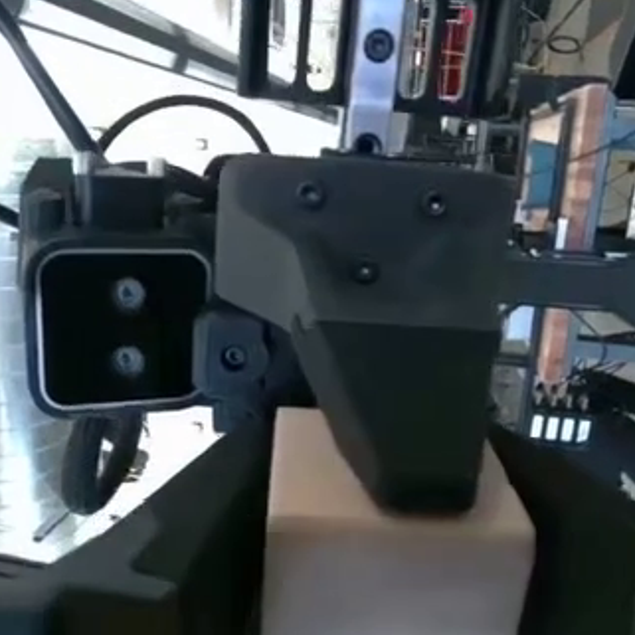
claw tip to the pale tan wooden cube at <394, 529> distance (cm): 3.5
